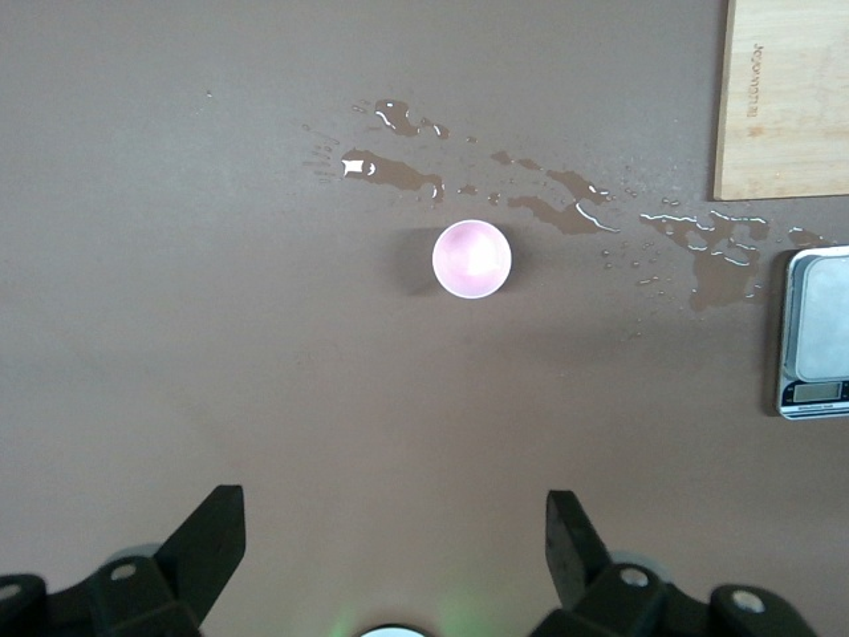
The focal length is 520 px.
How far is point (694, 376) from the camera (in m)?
0.619
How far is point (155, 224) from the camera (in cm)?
57.5
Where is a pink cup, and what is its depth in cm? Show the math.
Location: (472, 259)
Endpoints: (433, 258), (511, 258)
Size in pixels = 511 − 433 = 78 px
Real size ≈ 7.8 cm
Depth = focal length × real size ÷ size in pixels = 520 × 7.8 ÷ 78 = 52.0 cm
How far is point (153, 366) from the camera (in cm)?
61.4
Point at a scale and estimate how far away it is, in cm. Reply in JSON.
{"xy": [815, 331], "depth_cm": 56.7}
